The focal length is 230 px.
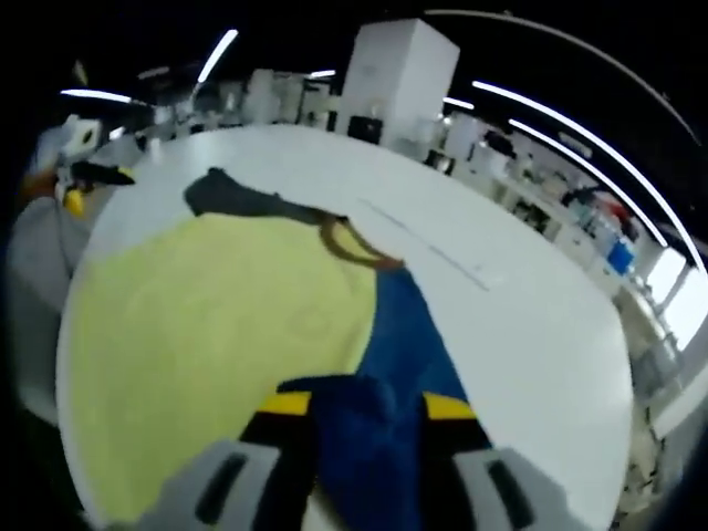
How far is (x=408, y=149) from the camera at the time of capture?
2.580 m

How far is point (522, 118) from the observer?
354.2 centimetres

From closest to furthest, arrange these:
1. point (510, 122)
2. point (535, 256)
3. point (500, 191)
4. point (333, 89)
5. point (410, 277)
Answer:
point (410, 277) < point (535, 256) < point (500, 191) < point (333, 89) < point (510, 122)

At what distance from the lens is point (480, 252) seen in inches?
15.37

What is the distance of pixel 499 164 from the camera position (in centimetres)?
177.5

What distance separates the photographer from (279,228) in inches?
11.89

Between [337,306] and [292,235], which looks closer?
[337,306]

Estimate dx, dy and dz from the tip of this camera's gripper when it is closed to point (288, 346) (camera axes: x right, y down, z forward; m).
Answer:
(-0.073, -0.006, 0.052)

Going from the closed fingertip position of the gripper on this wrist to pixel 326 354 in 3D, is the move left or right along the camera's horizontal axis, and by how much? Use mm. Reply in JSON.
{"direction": "left", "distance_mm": 40}

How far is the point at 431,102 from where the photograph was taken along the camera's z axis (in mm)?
2243

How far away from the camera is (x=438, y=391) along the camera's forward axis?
0.175 m

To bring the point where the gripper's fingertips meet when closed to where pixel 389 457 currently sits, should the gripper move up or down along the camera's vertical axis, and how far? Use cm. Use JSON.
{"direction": "down", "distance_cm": 6.2}

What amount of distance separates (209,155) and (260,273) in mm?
700

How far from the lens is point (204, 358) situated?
5.93 inches

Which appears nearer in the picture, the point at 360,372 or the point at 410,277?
the point at 360,372

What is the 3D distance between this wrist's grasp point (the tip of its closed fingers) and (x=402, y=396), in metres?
0.052

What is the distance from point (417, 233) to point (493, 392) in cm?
27.8

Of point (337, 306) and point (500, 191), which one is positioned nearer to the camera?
point (337, 306)

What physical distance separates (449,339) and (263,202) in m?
0.349

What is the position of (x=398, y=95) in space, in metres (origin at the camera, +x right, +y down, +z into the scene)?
(0.407, -2.178, 1.964)

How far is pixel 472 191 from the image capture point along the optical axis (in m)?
0.787

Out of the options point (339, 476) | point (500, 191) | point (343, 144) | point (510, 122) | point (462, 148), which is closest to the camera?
point (339, 476)

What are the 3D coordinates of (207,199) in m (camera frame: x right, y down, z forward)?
(-0.283, -0.158, 0.332)

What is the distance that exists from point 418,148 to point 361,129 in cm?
86.3

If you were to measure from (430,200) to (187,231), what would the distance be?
0.531 metres

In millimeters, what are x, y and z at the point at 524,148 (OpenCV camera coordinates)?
(4103, -3499, 4046)

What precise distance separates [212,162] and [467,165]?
215.3cm
